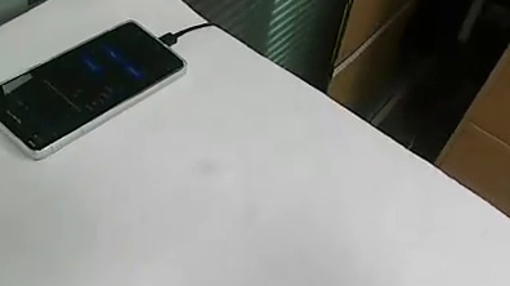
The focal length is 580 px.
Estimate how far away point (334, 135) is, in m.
0.466
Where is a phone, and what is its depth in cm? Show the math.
Location: (84, 86)
Edges: (2, 129), (167, 47)
Size in the image = √((167 − 2)² + (129 − 47)²) = 184 px
True size ≈ 13.8 cm
Depth = focal length × true size / size in the image = 580 × 13.8 / 184 = 43.5 cm
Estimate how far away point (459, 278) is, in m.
0.442
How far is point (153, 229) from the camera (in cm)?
40.3
